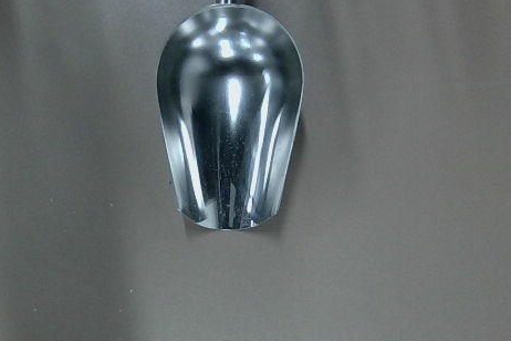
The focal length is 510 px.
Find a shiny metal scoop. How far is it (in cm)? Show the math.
Location: (229, 74)
Endpoints: (158, 94), (301, 94)
Size in the image = 301 - 158 = 143 px
Actual size: about 9.3 cm
Depth = focal length * actual size / size in the image = 510 * 9.3 / 143 = 33.2 cm
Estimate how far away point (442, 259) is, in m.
0.369
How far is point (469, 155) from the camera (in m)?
0.369
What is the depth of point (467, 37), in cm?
37.0
